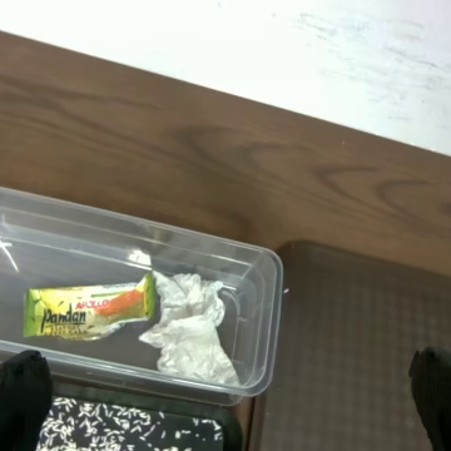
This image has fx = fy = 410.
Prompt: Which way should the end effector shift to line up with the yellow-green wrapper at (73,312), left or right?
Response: left

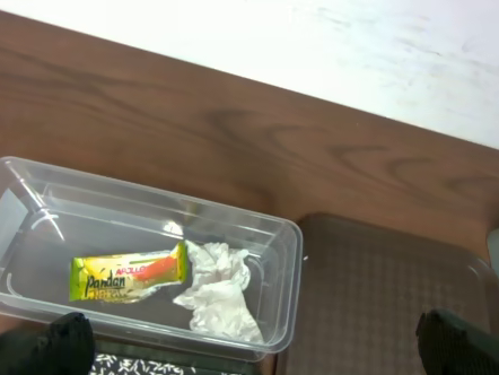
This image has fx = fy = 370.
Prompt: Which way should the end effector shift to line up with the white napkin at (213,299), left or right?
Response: left

